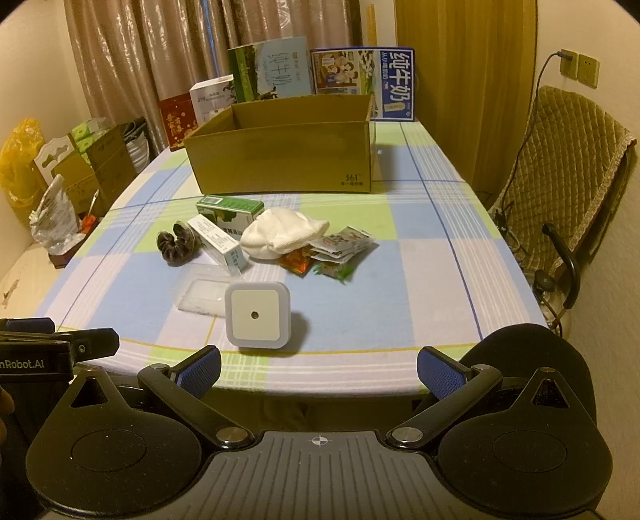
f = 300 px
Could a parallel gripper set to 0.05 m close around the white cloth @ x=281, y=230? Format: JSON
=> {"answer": false}
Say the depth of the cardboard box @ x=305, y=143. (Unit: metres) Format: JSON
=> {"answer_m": 0.452}
